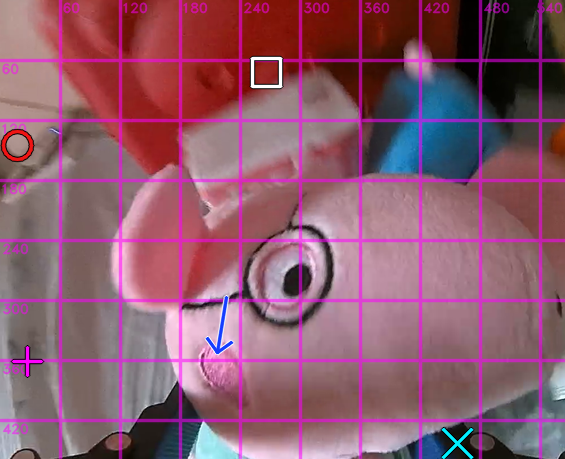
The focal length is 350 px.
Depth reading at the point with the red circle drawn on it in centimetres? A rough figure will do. 48 cm
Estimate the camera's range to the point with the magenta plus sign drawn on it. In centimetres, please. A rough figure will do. 25 cm
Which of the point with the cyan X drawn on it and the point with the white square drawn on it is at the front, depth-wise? the point with the cyan X drawn on it
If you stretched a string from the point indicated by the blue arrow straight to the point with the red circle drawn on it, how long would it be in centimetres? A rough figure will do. 65 cm
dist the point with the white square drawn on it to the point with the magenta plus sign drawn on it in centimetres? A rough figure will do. 33 cm
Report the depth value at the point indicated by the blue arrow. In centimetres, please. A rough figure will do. 8 cm
